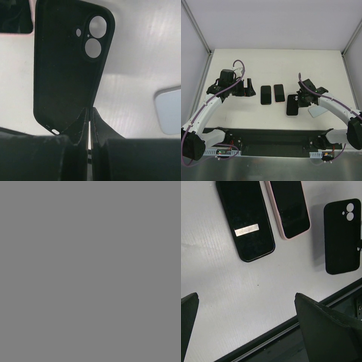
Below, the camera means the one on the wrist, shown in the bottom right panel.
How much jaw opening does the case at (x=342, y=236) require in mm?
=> 76
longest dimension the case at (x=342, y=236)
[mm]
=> 148
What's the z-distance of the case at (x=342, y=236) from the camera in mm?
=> 336
